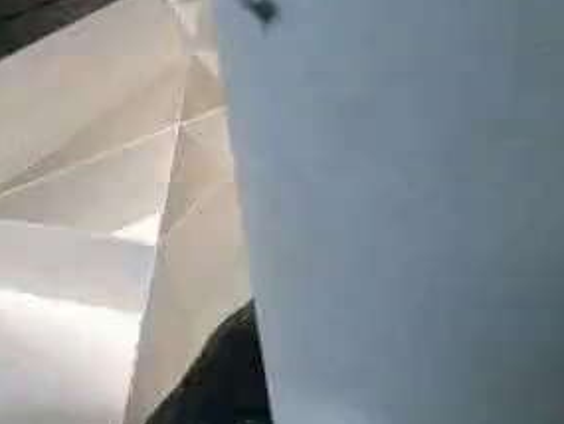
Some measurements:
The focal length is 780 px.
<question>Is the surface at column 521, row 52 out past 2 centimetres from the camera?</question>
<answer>yes</answer>
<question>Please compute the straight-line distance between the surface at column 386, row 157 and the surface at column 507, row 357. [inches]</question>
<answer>0.6 inches</answer>
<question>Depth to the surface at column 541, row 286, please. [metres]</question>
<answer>0.047 metres</answer>
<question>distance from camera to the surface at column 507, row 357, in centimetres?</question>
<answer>5.0 centimetres</answer>
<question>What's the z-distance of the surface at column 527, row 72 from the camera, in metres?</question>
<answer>0.040 metres</answer>
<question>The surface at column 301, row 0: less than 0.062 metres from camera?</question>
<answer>yes</answer>
